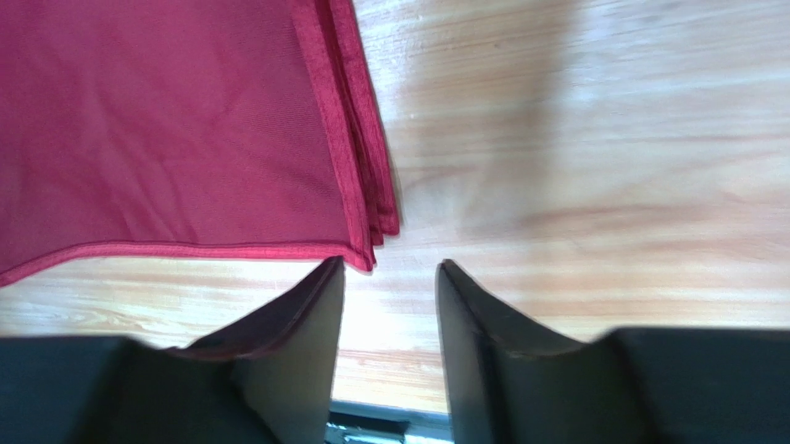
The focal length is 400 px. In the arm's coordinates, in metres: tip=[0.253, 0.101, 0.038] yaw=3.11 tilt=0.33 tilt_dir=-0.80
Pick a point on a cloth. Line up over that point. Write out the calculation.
Cloth: pixel (193, 148)
Going straight down, the gripper lands at: (401, 230)
Error right in the picture ≈ -0.092 m
Error up in the picture ≈ 0.027 m
Picture right, in the arm's axes = (cos(yaw), sin(yaw)) = (cos(3.11), sin(3.11)) = (-1.000, 0.032)
Picture up, in the arm's axes = (-sin(yaw), cos(yaw)) = (-0.032, -1.000)
Move = error right × picture right + error up × picture up = -0.092 × (-1.000, 0.032) + 0.027 × (-0.032, -1.000) = (0.091, -0.030) m
Target = tip + move = (0.253, 0.101) + (0.091, -0.030) = (0.344, 0.071) m
Distance to move = √(0.091² + (-0.030)²) = 0.096 m
Already lined up (within 0.02 m)? 0.096 ≥ 0.02, so no
